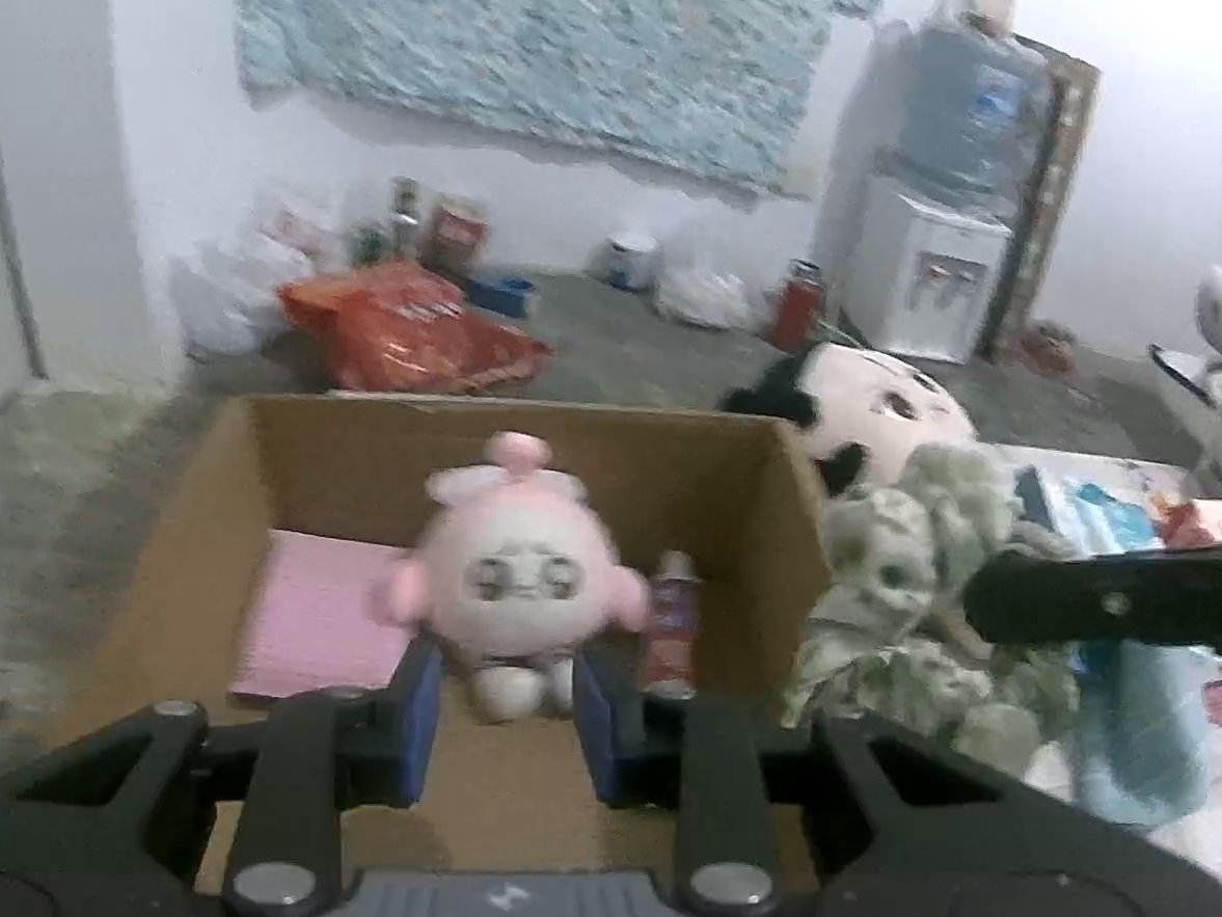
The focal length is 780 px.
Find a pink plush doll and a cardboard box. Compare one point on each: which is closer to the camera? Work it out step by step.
Pink plush doll: at (512, 572), depth ≈ 35.8 cm
Cardboard box: at (714, 487), depth ≈ 40.8 cm
Comparison: 35.8 < 40.8
Closer to the camera: pink plush doll
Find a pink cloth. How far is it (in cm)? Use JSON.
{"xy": [310, 638], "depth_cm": 37.8}
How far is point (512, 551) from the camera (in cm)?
36.1
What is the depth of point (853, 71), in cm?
151.1
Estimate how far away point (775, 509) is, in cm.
38.1
